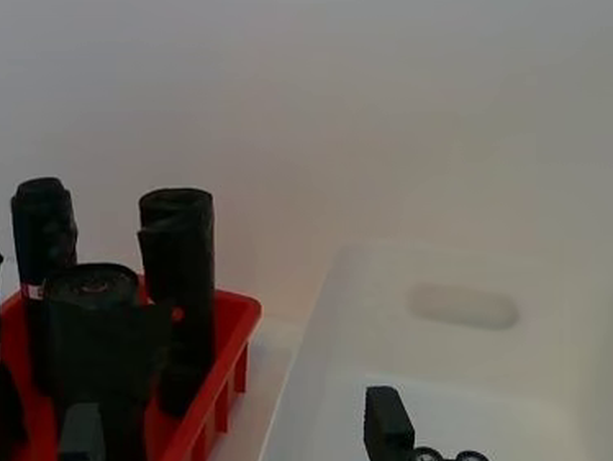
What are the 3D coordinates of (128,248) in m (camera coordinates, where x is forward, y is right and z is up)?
(0.619, -0.174, -0.018)

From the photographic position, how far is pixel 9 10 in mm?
528

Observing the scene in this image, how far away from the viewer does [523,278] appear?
47.5cm

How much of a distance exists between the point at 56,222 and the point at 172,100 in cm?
17.4

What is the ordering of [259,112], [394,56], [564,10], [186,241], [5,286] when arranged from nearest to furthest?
[186,241], [564,10], [394,56], [259,112], [5,286]

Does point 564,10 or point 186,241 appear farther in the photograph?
point 564,10

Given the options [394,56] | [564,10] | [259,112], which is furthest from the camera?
[259,112]

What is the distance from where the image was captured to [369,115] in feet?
1.649

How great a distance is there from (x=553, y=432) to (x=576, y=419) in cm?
1.9

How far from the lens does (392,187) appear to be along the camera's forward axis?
1.723 ft

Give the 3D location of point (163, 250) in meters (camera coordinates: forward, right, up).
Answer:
(0.392, -0.089, -0.012)

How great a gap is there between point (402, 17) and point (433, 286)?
19.6cm

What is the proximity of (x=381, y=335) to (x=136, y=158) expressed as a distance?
0.853ft

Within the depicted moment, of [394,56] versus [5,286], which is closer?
[394,56]

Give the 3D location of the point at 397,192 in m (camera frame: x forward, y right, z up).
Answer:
(0.526, 0.071, 0.030)

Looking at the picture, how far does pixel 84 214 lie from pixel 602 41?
1.487 feet

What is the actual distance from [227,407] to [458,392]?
0.600ft

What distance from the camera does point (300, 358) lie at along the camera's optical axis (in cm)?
36.0

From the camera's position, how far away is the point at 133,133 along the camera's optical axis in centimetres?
55.6

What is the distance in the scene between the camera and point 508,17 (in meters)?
0.450

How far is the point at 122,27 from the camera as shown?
1.685 ft

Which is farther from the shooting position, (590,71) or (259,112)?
(259,112)

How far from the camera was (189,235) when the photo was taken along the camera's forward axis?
39.1 centimetres
